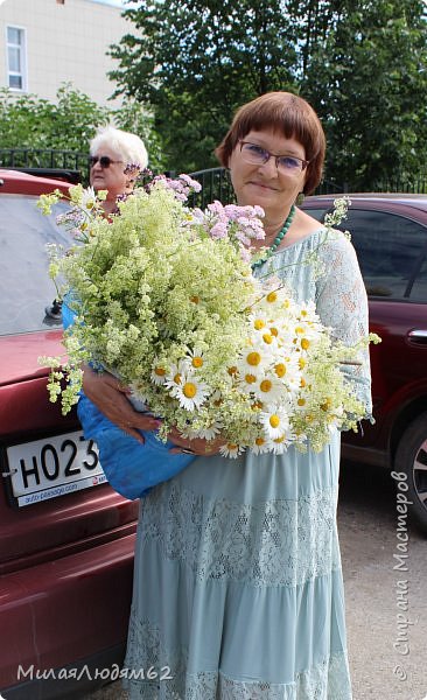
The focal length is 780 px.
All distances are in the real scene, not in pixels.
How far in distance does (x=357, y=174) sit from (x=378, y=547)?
1011cm

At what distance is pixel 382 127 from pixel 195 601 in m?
11.7

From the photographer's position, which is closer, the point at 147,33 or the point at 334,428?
the point at 334,428

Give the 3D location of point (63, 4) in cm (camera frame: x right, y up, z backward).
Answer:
(-432, 998, -2247)

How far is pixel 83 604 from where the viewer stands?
7.30ft

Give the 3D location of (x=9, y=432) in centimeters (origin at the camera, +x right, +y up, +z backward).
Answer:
(-57, -23, -217)

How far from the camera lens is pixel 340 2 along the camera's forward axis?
12.4 meters

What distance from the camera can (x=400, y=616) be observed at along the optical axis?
371 centimetres

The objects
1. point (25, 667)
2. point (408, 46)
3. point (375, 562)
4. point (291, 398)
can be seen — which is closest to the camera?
point (291, 398)

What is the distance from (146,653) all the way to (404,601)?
1946 millimetres

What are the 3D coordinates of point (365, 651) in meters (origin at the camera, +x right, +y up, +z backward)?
(0.67, -1.32, -3.41)

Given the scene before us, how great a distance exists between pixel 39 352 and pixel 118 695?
4.54 feet

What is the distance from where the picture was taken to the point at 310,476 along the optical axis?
2133mm

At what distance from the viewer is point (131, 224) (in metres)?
1.71

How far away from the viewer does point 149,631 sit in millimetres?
2281

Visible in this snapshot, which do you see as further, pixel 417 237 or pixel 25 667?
pixel 417 237

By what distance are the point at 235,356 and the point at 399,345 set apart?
306cm

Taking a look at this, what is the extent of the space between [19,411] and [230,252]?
84 centimetres

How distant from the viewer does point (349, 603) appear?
3.82m

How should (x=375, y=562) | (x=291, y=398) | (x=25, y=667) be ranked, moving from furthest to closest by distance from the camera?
(x=375, y=562) → (x=25, y=667) → (x=291, y=398)

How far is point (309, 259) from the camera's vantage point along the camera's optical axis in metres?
1.97

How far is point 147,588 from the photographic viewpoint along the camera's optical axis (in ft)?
7.47

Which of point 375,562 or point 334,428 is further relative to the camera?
point 375,562
